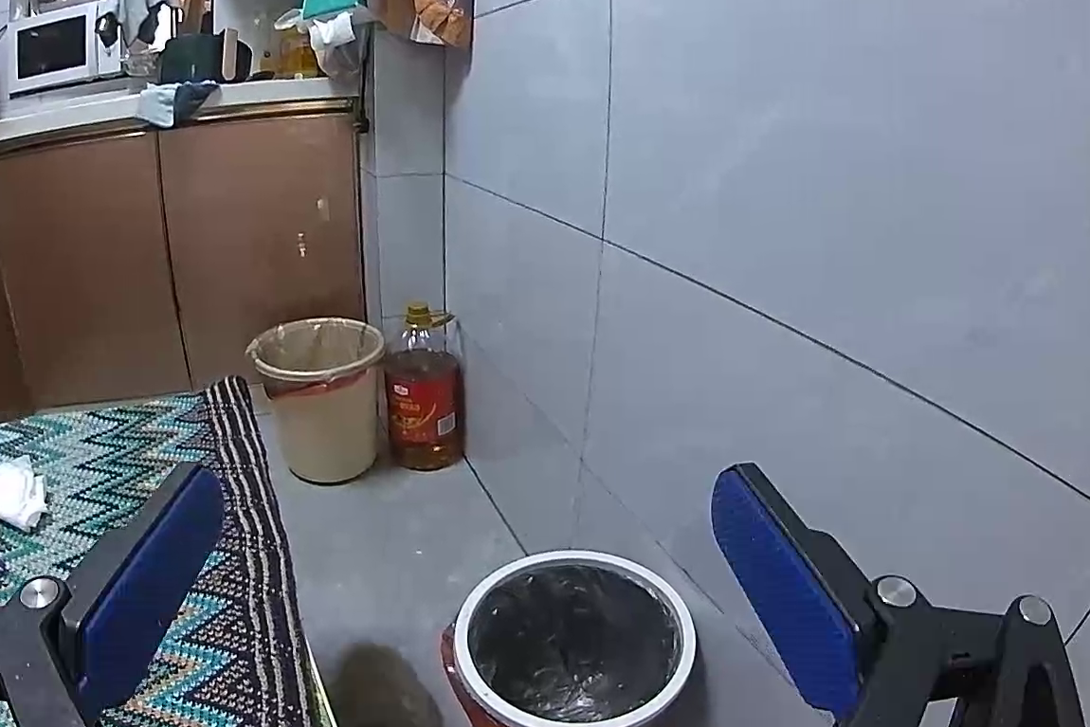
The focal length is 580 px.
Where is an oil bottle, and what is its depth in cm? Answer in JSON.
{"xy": [422, 375], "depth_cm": 115.4}
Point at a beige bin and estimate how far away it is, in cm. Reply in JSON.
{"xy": [337, 405], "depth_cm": 107.5}
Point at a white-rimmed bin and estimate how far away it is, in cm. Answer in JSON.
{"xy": [564, 653], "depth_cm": 63.5}
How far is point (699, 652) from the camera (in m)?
0.516
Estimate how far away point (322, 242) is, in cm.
131.0
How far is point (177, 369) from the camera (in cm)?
128.2
